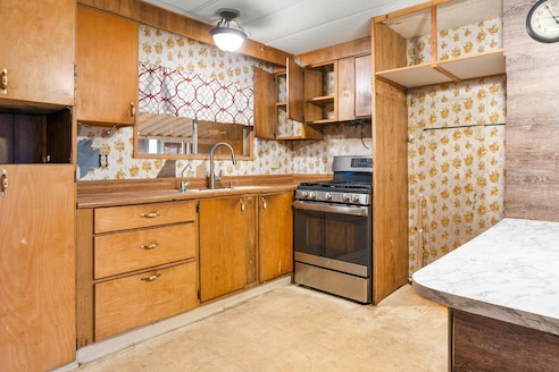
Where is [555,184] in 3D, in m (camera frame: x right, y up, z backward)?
(1.74, 0.01, -2.16)

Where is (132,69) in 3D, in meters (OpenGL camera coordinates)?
(-1.12, 0.89, -2.81)

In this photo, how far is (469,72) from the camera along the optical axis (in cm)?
293

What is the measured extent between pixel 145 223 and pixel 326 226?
5.21 ft

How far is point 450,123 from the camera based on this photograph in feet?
10.8

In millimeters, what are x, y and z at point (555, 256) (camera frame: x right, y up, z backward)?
(1011, -260, -1263)

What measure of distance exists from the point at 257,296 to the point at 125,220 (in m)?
1.46

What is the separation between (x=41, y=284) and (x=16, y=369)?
1.48ft

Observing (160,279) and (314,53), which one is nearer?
(160,279)

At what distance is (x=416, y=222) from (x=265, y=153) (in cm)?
183

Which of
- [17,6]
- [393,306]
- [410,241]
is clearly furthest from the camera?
[410,241]

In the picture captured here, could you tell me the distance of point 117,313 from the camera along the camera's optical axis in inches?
95.4

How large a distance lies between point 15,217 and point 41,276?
0.36 metres

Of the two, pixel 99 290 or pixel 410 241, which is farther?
pixel 410 241

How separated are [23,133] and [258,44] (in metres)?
2.25

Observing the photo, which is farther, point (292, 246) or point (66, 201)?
point (292, 246)

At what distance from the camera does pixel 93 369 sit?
2248 mm

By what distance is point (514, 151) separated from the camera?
232cm

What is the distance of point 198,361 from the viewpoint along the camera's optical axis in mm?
2292

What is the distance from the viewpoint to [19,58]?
2028 mm

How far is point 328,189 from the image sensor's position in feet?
10.9

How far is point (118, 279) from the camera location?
7.95ft

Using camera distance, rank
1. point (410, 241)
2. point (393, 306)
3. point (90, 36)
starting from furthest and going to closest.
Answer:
point (410, 241), point (393, 306), point (90, 36)
